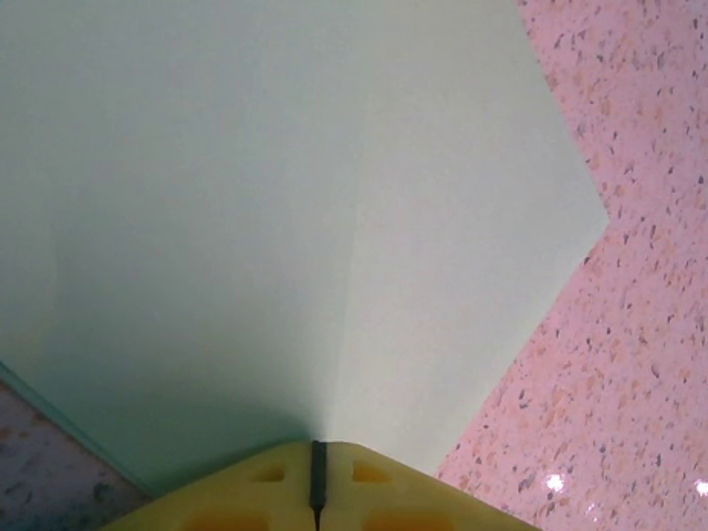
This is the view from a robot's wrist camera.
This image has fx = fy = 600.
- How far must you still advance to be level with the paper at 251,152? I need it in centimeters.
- Around 1.1 cm to go.
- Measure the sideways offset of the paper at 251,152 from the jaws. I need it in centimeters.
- Maybe 0.9 cm to the left.
